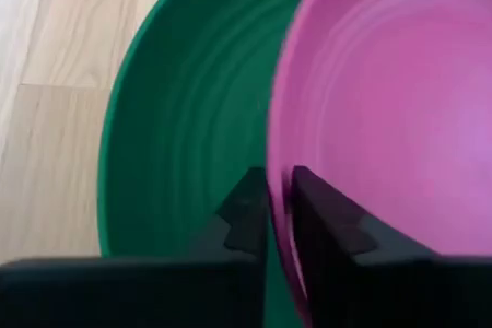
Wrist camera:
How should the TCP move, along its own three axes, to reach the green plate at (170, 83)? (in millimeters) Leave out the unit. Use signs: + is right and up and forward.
(-38, 25, 38)
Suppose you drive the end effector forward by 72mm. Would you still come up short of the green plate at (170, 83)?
no
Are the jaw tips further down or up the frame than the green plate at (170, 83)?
down
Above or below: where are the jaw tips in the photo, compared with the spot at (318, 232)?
above
